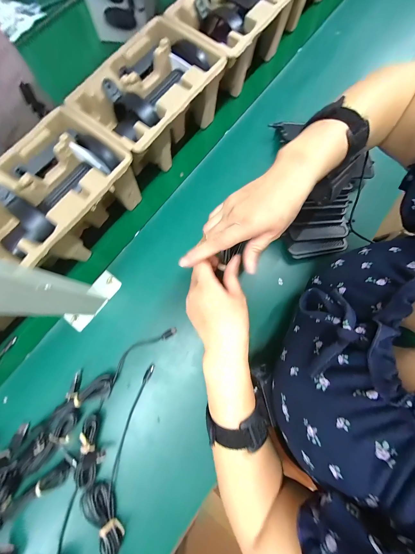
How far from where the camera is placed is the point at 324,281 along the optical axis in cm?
24.3

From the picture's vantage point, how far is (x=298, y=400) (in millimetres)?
193

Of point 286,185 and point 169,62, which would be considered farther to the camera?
point 169,62

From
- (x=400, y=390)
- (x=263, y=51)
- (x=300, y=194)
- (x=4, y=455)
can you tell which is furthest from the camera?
(x=263, y=51)

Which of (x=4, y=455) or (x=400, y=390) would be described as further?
(x=4, y=455)

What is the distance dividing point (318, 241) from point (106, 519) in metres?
0.52

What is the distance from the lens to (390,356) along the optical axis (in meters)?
0.15

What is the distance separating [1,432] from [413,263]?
1.830 feet

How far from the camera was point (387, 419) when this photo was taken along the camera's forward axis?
0.14 metres

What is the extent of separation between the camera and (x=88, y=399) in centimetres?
31.3

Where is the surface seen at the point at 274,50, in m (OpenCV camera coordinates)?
(0.149, -0.499, 0.464)

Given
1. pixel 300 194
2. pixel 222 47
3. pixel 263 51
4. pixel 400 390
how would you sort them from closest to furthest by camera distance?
pixel 400 390, pixel 300 194, pixel 222 47, pixel 263 51

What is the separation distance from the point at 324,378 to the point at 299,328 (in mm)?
64

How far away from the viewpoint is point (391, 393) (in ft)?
0.47

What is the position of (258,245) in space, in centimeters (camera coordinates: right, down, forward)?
(5.7, -3.6, 23.7)

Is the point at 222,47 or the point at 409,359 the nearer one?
the point at 409,359

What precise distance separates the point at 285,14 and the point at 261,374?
63.7 cm

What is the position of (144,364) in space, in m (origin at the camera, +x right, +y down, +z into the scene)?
(-0.101, 0.140, 0.338)

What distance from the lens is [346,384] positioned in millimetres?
171

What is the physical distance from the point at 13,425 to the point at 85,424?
0.370ft

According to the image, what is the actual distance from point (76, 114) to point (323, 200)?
1.229ft

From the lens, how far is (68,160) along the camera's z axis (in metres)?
0.33

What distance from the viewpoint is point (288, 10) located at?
39.5 cm
